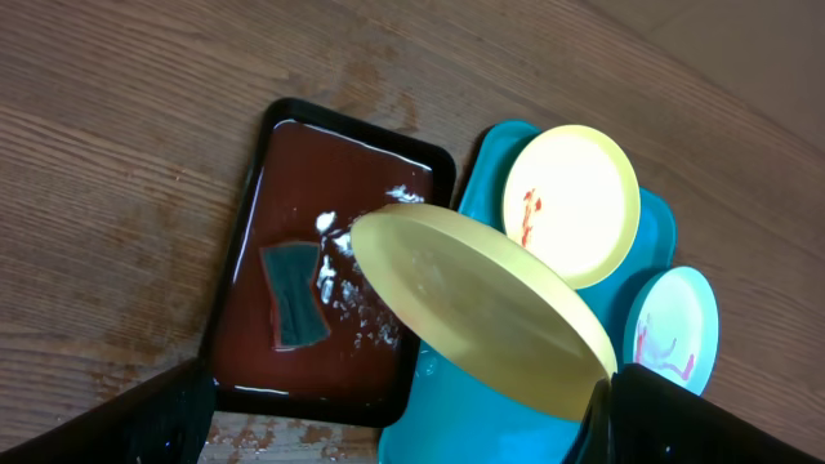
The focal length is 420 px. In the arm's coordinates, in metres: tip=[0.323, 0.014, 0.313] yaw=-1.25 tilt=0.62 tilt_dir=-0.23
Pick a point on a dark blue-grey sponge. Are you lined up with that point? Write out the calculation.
Dark blue-grey sponge: pixel (295, 297)
Going straight down, the gripper lands at: (293, 288)
Offset right in the picture ~ 0.003 m
Offset up in the picture ~ -0.008 m
Picture right, in the arm's axes = (cos(yaw), sin(yaw)) = (cos(-1.25), sin(-1.25)) = (0.315, -0.949)
Picture up, in the arm's axes = (-sin(yaw), cos(yaw)) = (0.949, 0.315)
Move = offset right * picture right + offset up * picture up = 0.003 * (0.315, -0.949) + (-0.008) * (0.949, 0.315) = (-0.007, -0.005) m
Target = tip + move = (0.323, 0.014) + (-0.007, -0.005) = (0.316, 0.009) m
Distance to move = sqrt((-0.007)**2 + (-0.005)**2) = 0.009 m
Lined up (within 0.02 m)? 0.009 < 0.02, so yes
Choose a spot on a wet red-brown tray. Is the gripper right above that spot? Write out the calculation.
Wet red-brown tray: pixel (322, 168)
Going straight down, the gripper lands at: (293, 288)
Offset right in the picture ~ 0.025 m
Offset up in the picture ~ 0.115 m
Picture right, in the arm's axes = (cos(yaw), sin(yaw)) = (cos(-1.25), sin(-1.25)) = (0.315, -0.949)
Picture up, in the arm's axes = (-sin(yaw), cos(yaw)) = (0.949, 0.315)
Move = offset right * picture right + offset up * picture up = 0.025 * (0.315, -0.949) + 0.115 * (0.949, 0.315) = (0.117, 0.013) m
Target = tip + move = (0.323, 0.014) + (0.117, 0.013) = (0.440, 0.027) m
Distance to move = sqrt(0.117**2 + 0.013**2) = 0.118 m
Lined up (within 0.02 m)? 0.118 >= 0.02, so no
